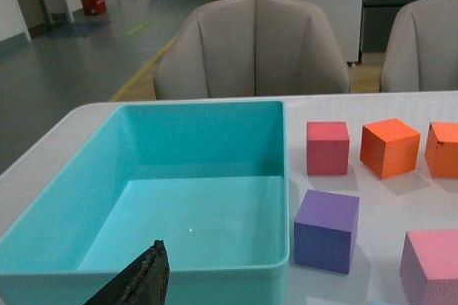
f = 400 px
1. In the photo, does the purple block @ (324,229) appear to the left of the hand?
No.
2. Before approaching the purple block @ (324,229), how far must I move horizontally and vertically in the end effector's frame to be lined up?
Right 3.1 centimetres; down 18.9 centimetres.
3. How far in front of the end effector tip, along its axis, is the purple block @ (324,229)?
Around 22.5 centimetres.
